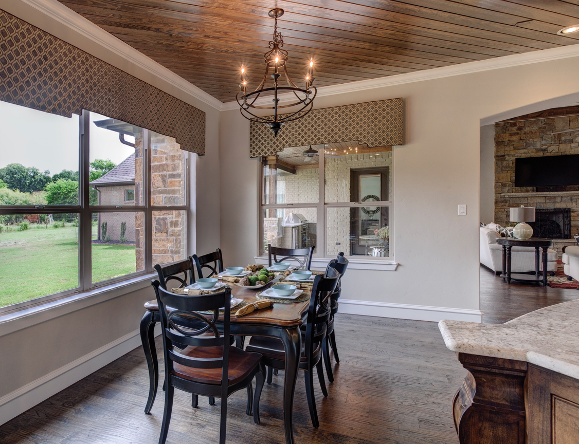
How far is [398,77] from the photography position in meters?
3.44

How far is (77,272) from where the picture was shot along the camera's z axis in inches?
94.0

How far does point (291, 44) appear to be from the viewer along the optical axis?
8.93 ft

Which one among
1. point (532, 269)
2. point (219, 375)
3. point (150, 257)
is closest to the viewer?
point (219, 375)

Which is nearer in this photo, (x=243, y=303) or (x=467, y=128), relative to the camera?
(x=243, y=303)

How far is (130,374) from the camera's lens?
93.1 inches

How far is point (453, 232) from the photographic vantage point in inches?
131

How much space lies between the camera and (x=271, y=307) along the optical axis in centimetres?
178

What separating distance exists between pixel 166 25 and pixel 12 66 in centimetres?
109

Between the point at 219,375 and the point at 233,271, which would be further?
the point at 233,271

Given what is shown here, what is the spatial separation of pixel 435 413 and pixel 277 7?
2.95 m

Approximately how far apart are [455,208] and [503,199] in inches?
248

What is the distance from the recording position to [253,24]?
239 centimetres

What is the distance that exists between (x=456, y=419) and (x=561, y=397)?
285mm

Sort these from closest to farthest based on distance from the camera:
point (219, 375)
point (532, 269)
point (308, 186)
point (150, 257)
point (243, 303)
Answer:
point (219, 375) → point (243, 303) → point (150, 257) → point (308, 186) → point (532, 269)

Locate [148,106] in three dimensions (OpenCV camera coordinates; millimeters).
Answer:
(-1342, -1103, 2861)

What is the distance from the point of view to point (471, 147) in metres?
3.24

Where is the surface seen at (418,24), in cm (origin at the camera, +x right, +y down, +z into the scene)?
(105, -161, 245)

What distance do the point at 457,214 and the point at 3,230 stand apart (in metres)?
3.93

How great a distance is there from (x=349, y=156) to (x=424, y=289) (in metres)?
1.81

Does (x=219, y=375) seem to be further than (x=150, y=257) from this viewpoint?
No

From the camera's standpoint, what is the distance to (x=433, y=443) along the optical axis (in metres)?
1.64

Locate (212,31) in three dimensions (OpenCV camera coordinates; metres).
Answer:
(-0.64, -1.57, 2.47)
